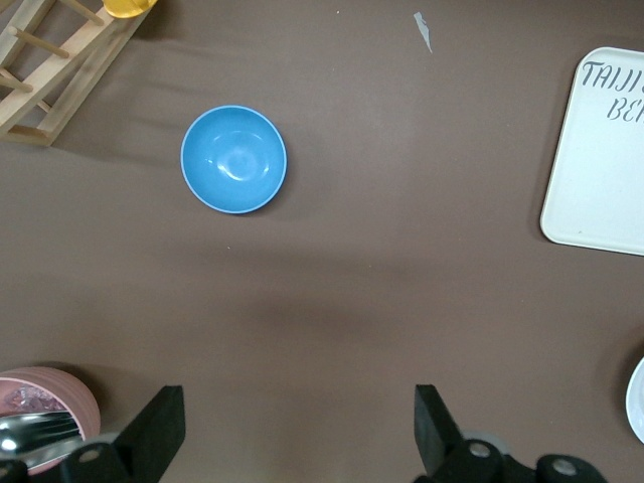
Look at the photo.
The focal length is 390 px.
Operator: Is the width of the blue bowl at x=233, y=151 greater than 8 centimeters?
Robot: yes
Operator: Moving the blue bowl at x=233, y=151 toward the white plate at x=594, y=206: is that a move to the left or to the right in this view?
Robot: right
